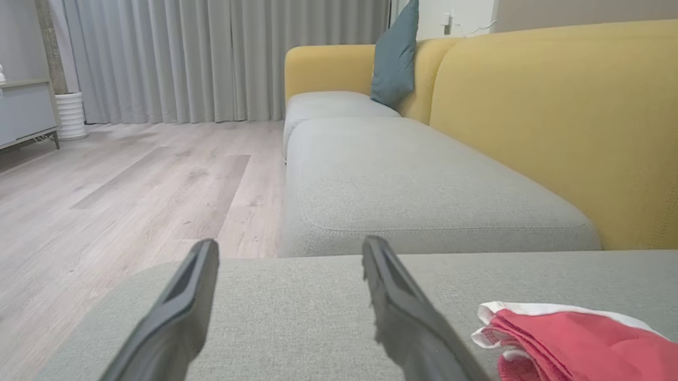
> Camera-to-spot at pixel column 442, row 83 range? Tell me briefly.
It's 157 cm away.
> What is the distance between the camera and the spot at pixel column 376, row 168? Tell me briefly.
I'd say 86 cm.
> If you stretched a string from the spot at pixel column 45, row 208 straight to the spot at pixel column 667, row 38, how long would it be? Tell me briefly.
About 205 cm apart.
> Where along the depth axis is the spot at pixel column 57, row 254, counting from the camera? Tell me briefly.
112 cm.
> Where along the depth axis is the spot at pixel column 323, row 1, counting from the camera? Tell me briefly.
Depth: 349 cm.
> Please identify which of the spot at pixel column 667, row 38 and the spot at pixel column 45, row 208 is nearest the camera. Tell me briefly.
Going with the spot at pixel column 667, row 38.
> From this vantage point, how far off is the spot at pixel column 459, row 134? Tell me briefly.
139 cm, roughly.
